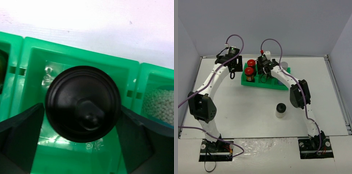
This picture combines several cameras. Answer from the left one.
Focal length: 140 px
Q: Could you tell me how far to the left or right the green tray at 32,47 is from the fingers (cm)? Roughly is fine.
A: Left by 4 centimetres.
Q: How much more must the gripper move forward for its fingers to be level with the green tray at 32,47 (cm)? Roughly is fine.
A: Around 4 centimetres.
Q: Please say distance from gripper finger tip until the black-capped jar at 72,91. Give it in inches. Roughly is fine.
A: Around 2 inches.
